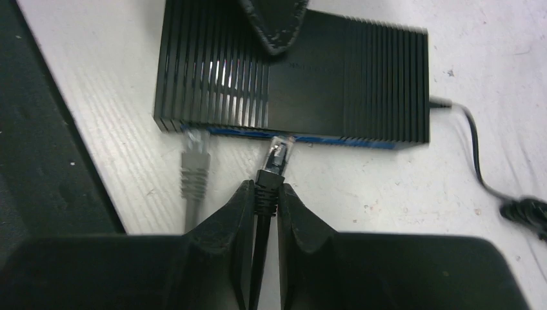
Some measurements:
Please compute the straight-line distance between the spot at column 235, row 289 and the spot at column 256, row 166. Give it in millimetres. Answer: 94
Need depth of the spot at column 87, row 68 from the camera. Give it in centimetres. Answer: 14.2
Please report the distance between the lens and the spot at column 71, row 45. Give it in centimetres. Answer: 14.2
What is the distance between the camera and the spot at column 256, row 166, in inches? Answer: 6.1
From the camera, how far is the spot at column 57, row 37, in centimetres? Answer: 14.1
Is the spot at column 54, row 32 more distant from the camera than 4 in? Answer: Yep.
